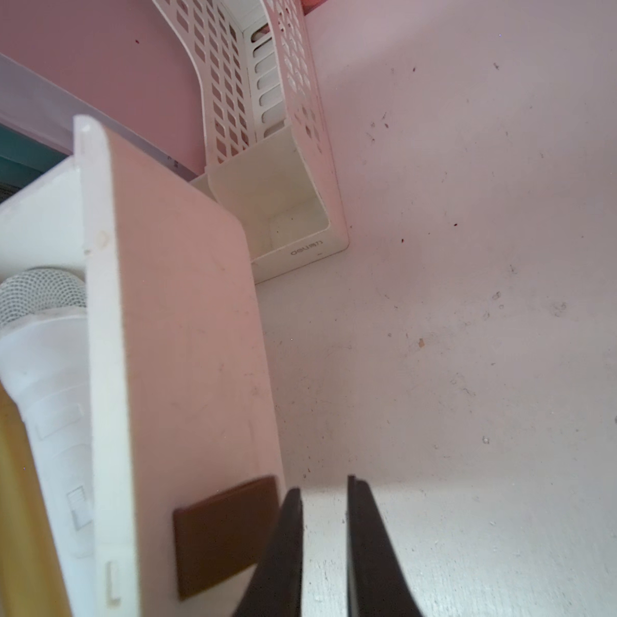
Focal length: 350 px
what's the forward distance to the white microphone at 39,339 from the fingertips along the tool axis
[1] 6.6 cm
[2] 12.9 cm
1
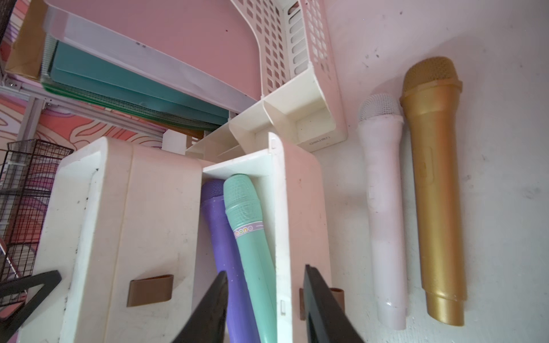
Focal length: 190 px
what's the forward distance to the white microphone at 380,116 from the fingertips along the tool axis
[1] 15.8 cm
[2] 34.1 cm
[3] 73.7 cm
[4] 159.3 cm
1
